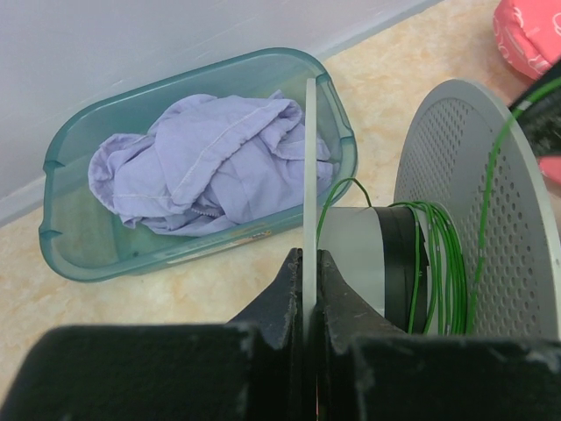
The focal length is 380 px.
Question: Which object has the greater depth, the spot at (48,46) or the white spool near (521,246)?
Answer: spot at (48,46)

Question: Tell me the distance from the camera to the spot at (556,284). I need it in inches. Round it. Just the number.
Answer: 3

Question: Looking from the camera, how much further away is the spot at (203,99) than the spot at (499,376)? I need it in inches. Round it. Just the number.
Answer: 19

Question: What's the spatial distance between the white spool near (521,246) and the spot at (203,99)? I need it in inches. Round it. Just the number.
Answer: 19

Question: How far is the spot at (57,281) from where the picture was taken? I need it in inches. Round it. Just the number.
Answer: 20

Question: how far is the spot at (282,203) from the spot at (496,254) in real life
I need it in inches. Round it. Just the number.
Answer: 13

